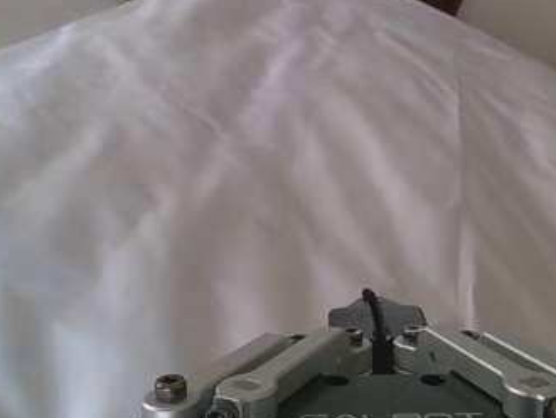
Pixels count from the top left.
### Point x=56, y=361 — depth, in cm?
Approx. 29.9 centimetres

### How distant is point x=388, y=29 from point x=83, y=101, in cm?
Approx. 59.4 centimetres

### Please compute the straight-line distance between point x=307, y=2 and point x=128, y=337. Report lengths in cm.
Approx. 77.1 centimetres

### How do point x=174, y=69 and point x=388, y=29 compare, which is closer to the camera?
Point x=174, y=69

